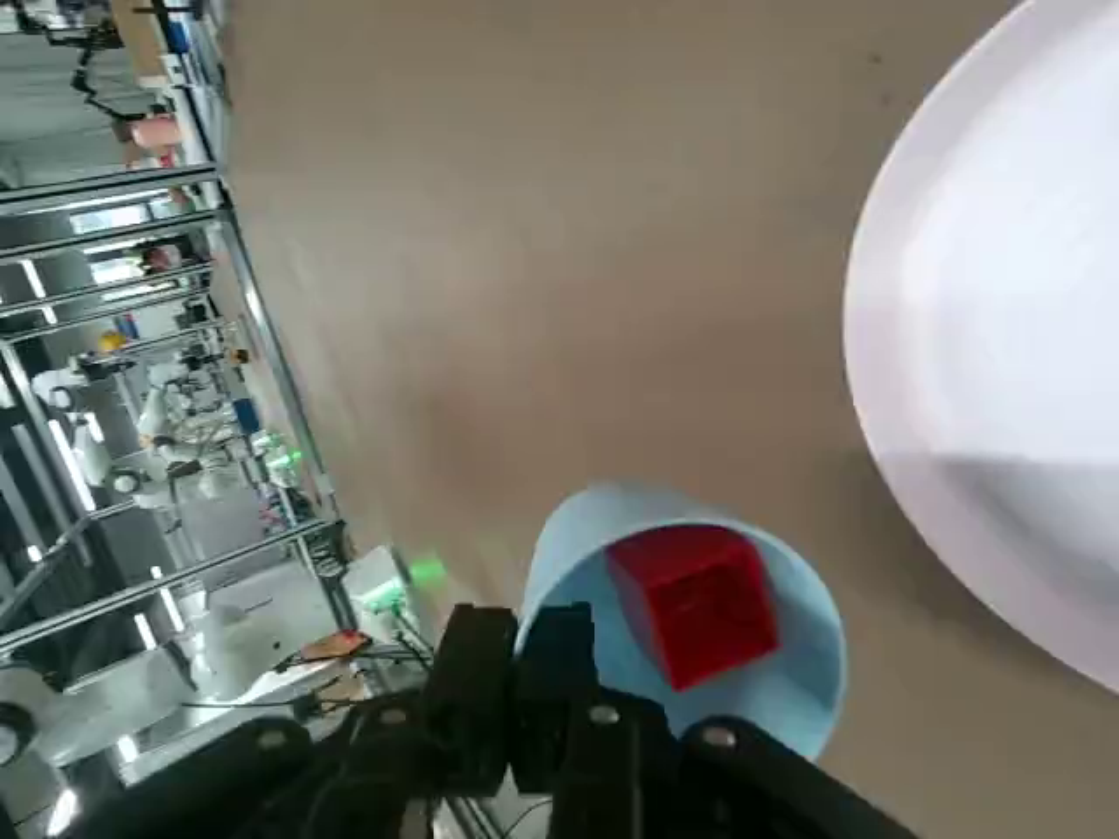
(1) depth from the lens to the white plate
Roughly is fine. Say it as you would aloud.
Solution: eight inches
